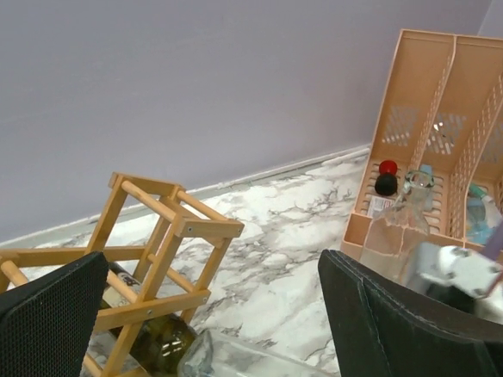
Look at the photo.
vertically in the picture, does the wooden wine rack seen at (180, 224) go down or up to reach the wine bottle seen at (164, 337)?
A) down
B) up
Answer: A
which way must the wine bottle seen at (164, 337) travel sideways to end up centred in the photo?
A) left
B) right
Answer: B
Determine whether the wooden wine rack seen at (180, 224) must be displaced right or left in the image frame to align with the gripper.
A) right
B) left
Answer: A
